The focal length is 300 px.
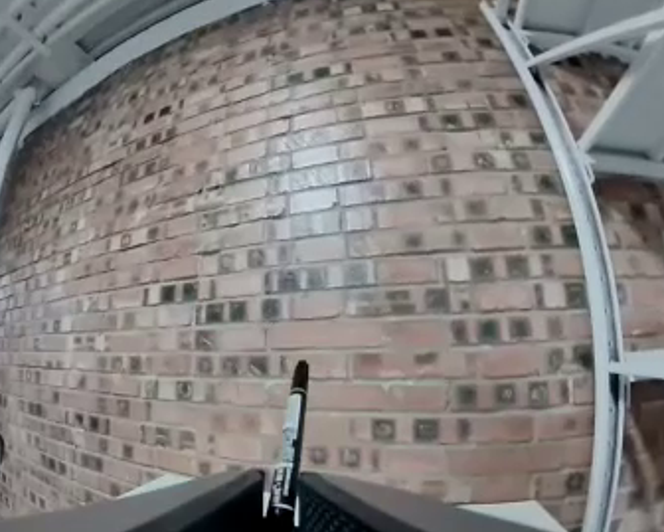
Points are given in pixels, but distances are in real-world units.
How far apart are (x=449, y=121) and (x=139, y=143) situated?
0.93m

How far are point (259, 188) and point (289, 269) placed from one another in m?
0.23

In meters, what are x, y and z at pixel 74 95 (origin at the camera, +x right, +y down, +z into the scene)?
(-1.273, -0.959, 1.146)

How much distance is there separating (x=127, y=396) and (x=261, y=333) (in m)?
0.42

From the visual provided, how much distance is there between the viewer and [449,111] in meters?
0.70

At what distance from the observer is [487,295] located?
1.803 ft

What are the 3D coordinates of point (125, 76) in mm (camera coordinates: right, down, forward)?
(-865, -890, 1062)

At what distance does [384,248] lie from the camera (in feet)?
2.00

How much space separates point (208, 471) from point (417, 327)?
0.54 meters

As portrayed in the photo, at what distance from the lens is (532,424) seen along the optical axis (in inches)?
18.12

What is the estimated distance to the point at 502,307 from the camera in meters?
0.54

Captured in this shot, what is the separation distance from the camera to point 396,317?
0.56 meters

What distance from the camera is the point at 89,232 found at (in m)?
0.80

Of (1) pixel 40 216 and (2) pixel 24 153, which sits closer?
(1) pixel 40 216

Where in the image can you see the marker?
(277, 499)

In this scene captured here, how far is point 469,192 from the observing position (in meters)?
0.62

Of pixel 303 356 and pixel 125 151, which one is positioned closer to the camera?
pixel 303 356

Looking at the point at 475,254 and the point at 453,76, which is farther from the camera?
the point at 453,76
